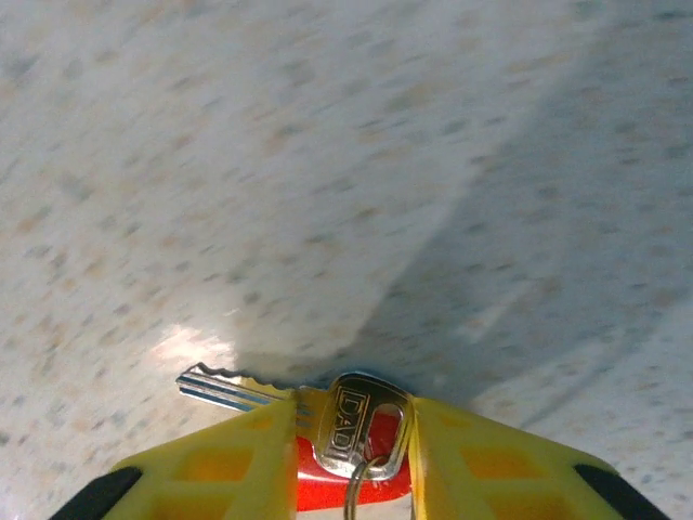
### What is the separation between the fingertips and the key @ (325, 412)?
About 7 mm.

